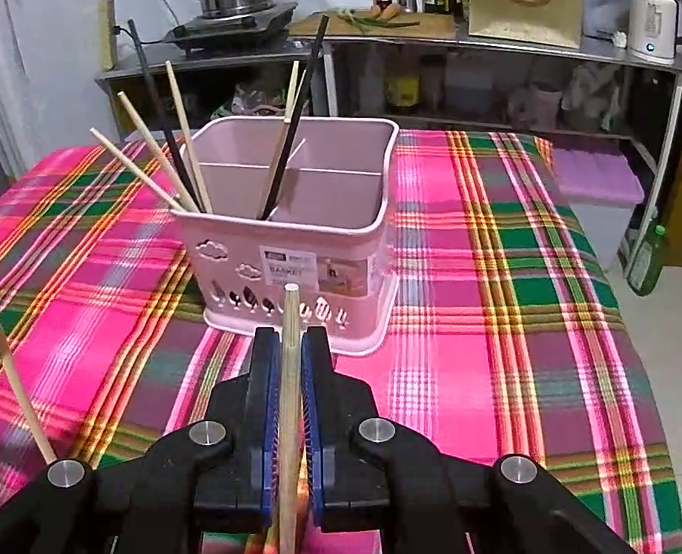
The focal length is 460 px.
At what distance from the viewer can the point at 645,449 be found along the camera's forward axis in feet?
0.79

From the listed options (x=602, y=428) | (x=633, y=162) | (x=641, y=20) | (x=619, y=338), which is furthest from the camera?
(x=633, y=162)

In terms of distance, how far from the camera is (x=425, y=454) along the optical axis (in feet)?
0.26

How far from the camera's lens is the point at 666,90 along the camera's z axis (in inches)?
42.32

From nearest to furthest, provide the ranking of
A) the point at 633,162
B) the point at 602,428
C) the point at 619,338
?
the point at 602,428 → the point at 619,338 → the point at 633,162

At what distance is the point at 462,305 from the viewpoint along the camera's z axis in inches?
14.12

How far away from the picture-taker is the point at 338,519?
72 millimetres

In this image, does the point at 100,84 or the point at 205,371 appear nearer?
the point at 205,371

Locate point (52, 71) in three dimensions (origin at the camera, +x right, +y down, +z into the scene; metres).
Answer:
(-0.814, -0.573, 1.010)

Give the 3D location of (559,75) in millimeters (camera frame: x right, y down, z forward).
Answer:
(755, -644, 1299)

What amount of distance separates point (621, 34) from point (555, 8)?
267mm

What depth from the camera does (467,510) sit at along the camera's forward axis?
71 millimetres

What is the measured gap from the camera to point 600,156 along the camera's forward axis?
130.3 cm

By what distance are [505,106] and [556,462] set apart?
137.5 centimetres

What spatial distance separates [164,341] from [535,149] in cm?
52.6

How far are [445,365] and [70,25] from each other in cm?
135.6

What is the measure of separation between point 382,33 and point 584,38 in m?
0.62

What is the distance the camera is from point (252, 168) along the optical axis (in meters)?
0.31

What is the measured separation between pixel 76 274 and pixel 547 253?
0.46 meters

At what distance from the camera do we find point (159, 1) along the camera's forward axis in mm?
1365

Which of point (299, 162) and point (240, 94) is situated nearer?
point (299, 162)

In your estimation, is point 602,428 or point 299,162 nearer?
point 602,428

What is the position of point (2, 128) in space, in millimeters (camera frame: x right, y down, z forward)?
(-987, -417, 1016)
